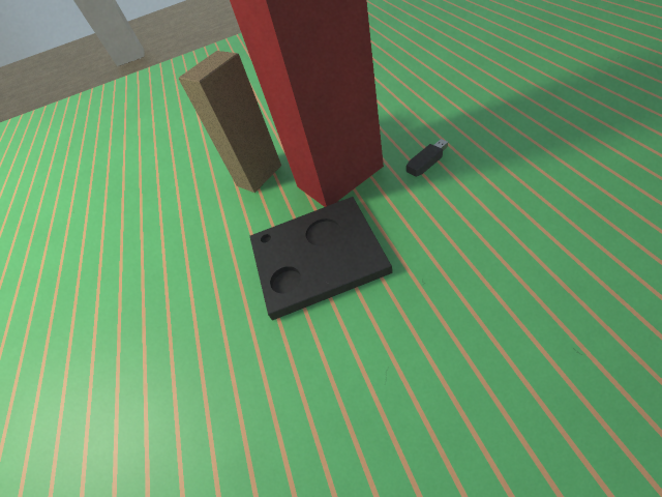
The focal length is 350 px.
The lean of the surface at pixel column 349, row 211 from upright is 90 degrees.
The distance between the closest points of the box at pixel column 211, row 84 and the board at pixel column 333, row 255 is 62mm.
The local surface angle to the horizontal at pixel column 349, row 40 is 90 degrees.
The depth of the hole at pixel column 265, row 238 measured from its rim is 4mm.
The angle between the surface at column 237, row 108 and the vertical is 0 degrees.
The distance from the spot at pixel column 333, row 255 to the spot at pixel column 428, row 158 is 127mm.
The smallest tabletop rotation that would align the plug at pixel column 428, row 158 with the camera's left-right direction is 42 degrees.
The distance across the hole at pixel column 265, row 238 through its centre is 9mm.
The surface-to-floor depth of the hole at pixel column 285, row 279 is 6mm.
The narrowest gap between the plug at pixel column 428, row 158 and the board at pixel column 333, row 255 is 57mm.
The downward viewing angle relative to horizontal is 51 degrees.
